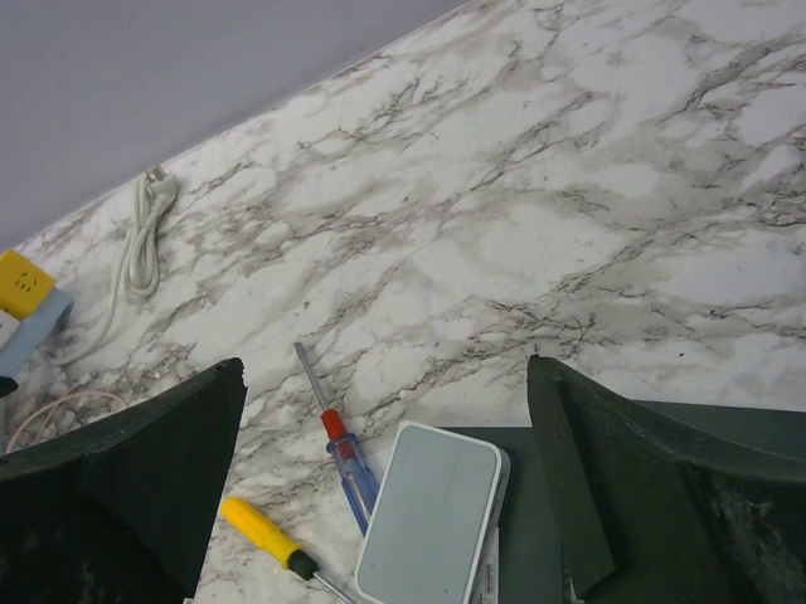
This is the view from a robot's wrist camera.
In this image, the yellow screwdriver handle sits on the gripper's left.
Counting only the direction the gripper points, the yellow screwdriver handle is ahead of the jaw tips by 2.7cm.
